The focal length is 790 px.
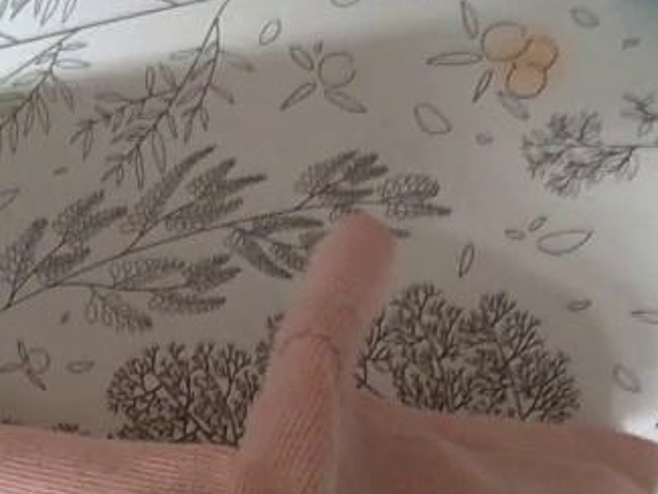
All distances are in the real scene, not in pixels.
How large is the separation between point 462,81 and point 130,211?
8.1cm

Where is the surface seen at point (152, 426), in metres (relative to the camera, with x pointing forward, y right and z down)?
(0.181, -0.041, 0.042)

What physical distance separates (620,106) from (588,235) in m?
0.03

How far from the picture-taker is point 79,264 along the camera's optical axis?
184 millimetres

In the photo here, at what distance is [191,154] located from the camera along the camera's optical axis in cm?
18.2

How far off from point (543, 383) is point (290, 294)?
0.06 meters

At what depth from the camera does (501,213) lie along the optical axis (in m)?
0.17

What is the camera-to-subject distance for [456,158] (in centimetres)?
17.6

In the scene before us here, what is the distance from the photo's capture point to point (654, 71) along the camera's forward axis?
17.2 cm

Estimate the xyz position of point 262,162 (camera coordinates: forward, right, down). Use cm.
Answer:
(18.1, -1.5, -1.9)

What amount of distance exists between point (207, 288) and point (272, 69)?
2.05 inches

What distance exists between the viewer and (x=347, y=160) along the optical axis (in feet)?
0.59

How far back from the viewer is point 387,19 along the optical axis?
178 millimetres

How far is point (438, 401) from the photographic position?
175mm

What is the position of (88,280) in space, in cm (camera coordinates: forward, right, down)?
(18.4, -5.7, 0.8)

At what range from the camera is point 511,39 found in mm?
175

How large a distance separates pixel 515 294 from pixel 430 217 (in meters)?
0.03

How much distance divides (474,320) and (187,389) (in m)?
0.07
